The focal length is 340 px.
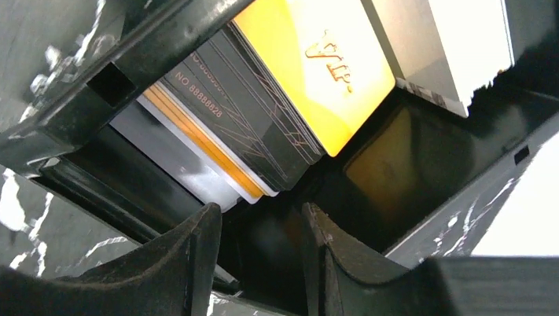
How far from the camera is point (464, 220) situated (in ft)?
0.923

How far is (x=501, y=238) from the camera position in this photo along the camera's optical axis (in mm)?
320

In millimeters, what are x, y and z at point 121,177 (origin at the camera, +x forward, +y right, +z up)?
(133, -62, -8)

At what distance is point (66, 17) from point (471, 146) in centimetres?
17.5

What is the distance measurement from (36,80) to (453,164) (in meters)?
0.178

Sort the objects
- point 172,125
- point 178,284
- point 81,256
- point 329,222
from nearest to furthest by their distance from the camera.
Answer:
point 178,284
point 329,222
point 172,125
point 81,256

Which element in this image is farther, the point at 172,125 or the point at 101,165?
the point at 172,125

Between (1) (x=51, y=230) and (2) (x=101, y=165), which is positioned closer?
(2) (x=101, y=165)

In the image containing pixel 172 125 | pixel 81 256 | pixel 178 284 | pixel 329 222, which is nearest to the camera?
pixel 178 284

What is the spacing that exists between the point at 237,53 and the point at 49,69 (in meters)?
0.073

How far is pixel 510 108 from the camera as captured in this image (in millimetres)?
154

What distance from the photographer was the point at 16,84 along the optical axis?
129 mm

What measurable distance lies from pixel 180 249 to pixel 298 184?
0.371 feet

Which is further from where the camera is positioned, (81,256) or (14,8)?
(81,256)

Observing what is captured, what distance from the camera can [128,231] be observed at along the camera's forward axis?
12.9 centimetres

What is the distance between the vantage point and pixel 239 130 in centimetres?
16.1

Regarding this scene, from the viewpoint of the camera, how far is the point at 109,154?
0.135 m

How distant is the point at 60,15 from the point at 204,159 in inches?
3.09

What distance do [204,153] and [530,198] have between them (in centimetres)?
30.0

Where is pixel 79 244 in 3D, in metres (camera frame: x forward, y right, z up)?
(0.169, -0.101, -0.044)

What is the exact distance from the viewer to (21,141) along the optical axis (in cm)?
9.6

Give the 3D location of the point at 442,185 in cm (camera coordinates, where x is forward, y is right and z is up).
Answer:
(15.3, 7.3, -1.3)

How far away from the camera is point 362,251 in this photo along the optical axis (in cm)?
8.8
